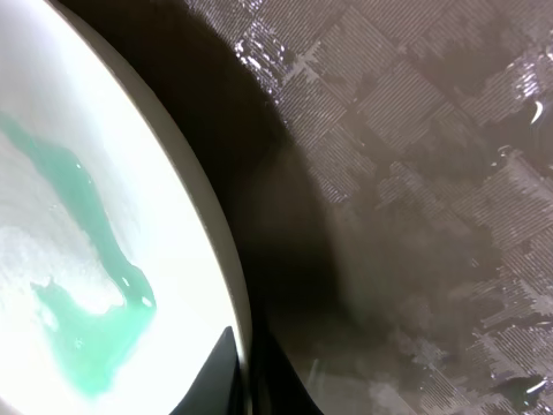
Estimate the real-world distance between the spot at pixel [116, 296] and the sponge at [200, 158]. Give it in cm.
I don't see a sponge.
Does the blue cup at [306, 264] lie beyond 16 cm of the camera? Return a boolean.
This photo doesn't show any blue cup.
